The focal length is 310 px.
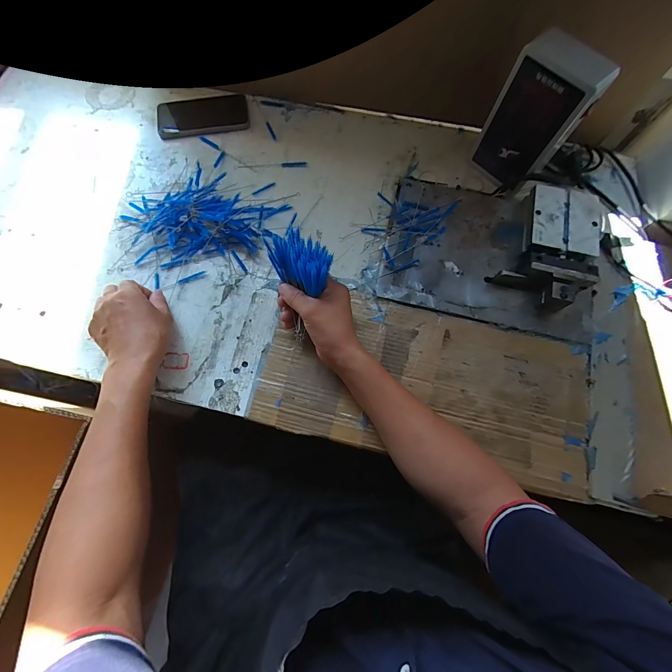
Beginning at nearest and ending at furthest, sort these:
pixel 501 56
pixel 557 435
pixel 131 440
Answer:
pixel 131 440
pixel 557 435
pixel 501 56

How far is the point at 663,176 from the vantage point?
51.2cm

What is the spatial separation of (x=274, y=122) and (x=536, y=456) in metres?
0.697

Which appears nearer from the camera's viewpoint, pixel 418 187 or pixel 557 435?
pixel 557 435

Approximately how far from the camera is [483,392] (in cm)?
43.0

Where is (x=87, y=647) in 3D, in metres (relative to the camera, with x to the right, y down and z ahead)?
(-0.170, 0.214, 0.213)

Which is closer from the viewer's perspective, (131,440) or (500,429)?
(131,440)

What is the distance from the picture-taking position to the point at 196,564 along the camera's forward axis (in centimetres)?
45.8

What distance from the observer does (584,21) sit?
15.72 inches

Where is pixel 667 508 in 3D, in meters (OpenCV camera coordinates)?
(0.408, 0.212, 0.382)

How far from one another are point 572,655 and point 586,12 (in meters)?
0.664

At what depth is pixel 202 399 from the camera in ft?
1.405

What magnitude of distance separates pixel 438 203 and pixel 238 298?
361 mm

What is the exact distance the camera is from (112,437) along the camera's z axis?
317 mm

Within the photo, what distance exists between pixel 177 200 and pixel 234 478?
46.1 cm

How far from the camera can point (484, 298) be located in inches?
18.25

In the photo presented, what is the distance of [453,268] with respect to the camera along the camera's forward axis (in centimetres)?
48.0

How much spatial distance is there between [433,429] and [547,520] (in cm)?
12.6

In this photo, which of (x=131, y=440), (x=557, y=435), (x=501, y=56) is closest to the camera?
(x=131, y=440)

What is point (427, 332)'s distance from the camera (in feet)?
1.488

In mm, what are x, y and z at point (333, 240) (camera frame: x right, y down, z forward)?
(-5, -156, 506)

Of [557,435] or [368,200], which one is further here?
[368,200]

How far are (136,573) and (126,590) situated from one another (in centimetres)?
1.4
